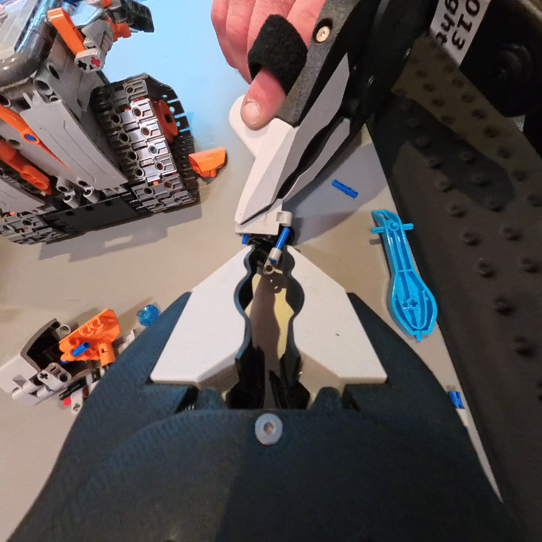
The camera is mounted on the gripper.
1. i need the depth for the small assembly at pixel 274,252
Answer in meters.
Depth: 0.144 meters.
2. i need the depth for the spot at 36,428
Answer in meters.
Depth: 0.152 meters.
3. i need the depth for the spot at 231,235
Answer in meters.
Depth: 0.193 meters.
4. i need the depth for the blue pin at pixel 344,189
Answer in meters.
Depth: 0.190 meters.
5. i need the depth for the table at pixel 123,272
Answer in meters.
Depth: 0.192 meters.
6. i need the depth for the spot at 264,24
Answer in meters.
Depth: 0.110 meters.
